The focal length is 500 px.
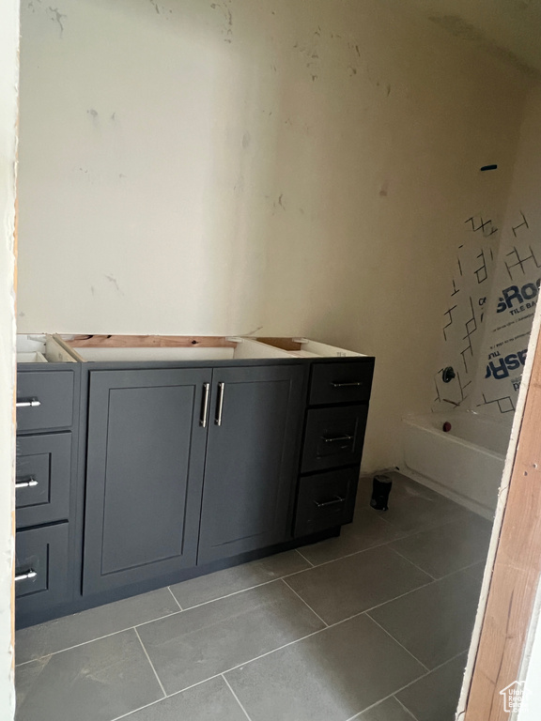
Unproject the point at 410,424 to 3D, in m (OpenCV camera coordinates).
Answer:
(0.88, 0.40, 3.12)

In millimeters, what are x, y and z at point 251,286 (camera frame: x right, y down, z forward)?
(-92, -354, 2381)

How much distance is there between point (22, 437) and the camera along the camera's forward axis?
145 cm

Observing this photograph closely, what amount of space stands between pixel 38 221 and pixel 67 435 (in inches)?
32.5

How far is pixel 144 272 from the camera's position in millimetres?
2064

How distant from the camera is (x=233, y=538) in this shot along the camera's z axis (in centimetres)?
193

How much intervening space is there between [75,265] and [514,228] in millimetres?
2734

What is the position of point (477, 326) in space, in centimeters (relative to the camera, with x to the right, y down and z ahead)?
(140, -23, 336)

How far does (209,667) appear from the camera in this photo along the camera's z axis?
1489 mm

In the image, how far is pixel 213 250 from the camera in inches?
87.7

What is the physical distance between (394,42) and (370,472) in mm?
2395

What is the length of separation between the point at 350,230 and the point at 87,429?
68.3 inches

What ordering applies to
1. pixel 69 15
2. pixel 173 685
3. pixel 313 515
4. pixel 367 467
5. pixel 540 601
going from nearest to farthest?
pixel 540 601 < pixel 173 685 < pixel 69 15 < pixel 313 515 < pixel 367 467

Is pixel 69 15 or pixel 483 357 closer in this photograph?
pixel 69 15

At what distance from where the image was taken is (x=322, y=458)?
2111 mm

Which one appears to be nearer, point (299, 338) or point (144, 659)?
point (144, 659)

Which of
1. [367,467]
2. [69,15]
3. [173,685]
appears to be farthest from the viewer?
[367,467]

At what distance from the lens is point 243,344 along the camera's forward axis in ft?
7.70

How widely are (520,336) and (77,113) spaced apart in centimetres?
282

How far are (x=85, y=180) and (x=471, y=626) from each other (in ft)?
7.14

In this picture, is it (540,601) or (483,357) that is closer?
(540,601)

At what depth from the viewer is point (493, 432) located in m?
3.28

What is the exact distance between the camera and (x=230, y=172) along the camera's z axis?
2.19 meters
